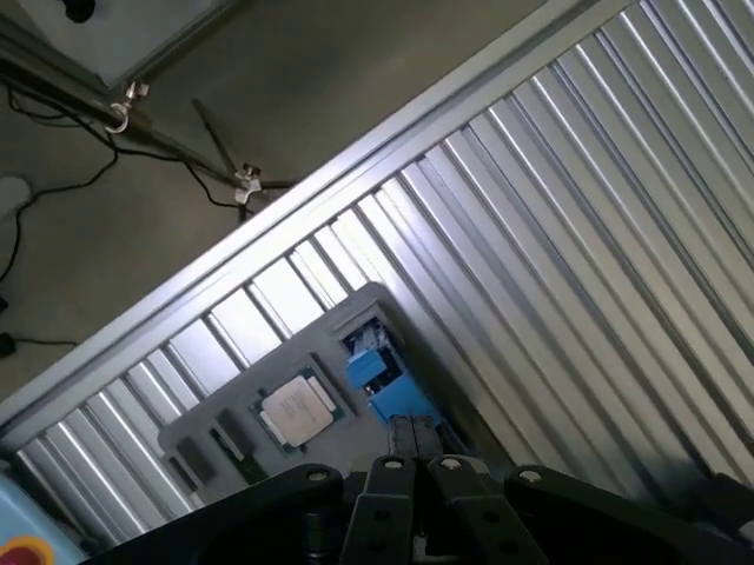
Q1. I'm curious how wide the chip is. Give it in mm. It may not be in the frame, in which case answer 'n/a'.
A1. 47 millimetres

